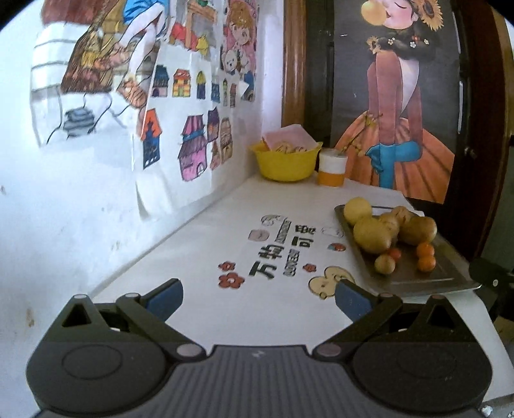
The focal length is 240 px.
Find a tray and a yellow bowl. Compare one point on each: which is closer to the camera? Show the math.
Tray: at (407, 282), depth ≈ 27.3 cm
Yellow bowl: at (277, 166), depth ≈ 62.5 cm
Depths: 27.3 < 62.5
Answer: tray
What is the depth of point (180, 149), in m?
0.350
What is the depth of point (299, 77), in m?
0.667
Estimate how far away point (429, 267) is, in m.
0.274
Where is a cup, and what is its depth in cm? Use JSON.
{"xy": [332, 163], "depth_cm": 61.5}
